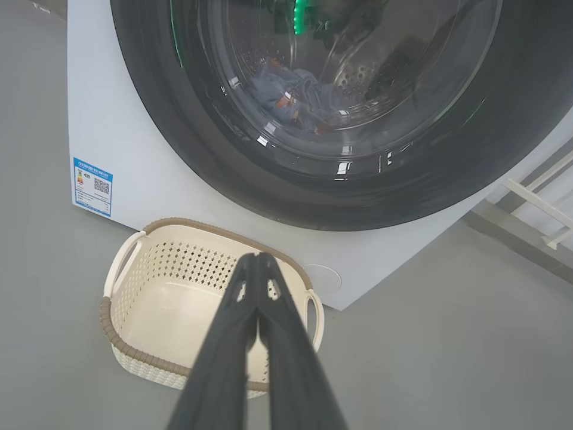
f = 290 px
Which is nearest the camera out of point (557, 362) and point (240, 247)?
Answer:
Point (240, 247)
Which sits in front relative to the camera, point (422, 340) or point (166, 157)?
Answer:
Point (166, 157)
How far is point (469, 361) from where the picture was taken? (Unit: cm)
Answer:
69.2 centimetres
